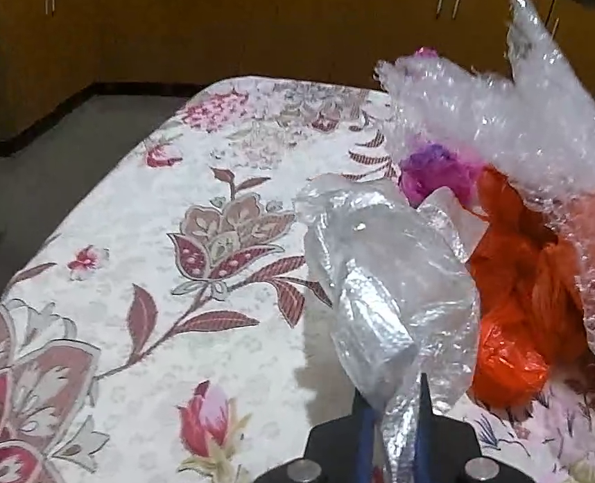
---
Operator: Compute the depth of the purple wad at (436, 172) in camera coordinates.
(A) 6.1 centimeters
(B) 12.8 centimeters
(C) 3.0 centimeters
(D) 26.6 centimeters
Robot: D
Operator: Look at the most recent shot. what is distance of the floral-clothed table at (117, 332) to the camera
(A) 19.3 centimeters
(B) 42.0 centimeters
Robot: A
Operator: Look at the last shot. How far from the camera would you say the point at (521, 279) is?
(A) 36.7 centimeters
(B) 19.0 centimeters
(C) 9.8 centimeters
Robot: B
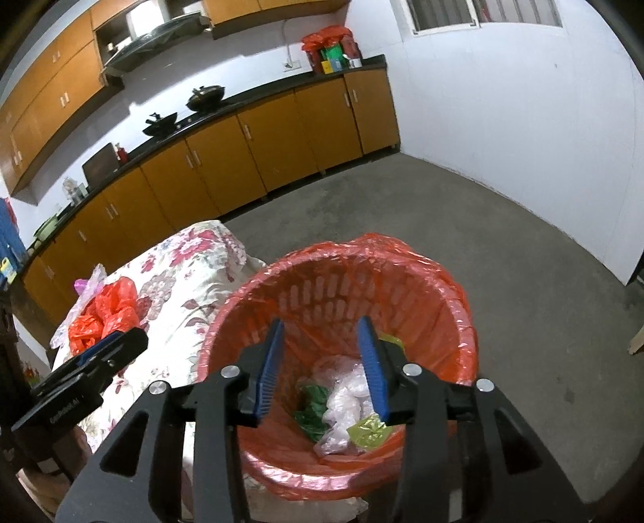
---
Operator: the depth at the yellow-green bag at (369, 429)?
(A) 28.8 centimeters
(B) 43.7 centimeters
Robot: A
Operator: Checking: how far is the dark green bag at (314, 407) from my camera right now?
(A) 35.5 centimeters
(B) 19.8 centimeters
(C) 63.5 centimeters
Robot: A
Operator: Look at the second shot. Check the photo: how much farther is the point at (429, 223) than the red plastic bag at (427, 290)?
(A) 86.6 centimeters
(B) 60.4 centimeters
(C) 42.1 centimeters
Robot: A
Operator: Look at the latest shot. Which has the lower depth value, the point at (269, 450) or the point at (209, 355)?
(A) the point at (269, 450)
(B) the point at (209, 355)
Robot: A
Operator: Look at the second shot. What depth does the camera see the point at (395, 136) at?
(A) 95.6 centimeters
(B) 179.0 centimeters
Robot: B
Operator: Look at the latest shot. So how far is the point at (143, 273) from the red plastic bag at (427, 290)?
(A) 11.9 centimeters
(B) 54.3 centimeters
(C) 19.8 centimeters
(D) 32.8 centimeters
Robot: B
